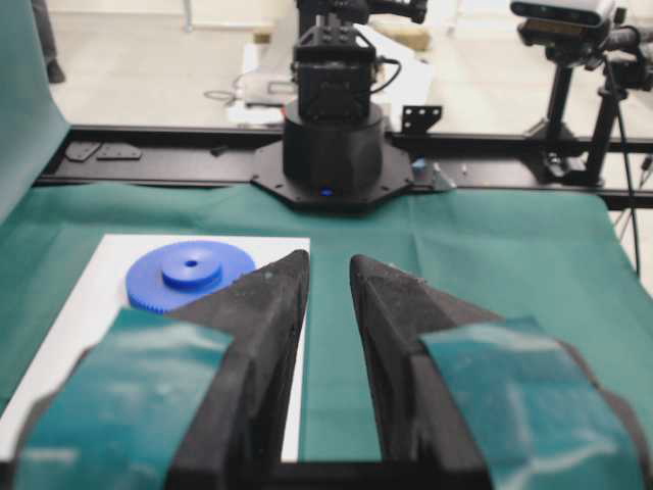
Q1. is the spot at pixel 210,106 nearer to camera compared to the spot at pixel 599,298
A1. no

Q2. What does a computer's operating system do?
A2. It manages the computer's hardware and lets other programs run on it.

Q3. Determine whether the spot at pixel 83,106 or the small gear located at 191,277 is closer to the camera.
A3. small gear located at 191,277

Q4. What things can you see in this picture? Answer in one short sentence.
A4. I can see a blue gear on a white sheet, a green cloth, a black robot base, a camera on a stand and two taped gripper fingers.

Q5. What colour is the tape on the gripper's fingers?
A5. Teal

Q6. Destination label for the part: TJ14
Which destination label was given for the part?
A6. TJ14

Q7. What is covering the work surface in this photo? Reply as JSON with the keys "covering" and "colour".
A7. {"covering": "cloth", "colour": "green"}

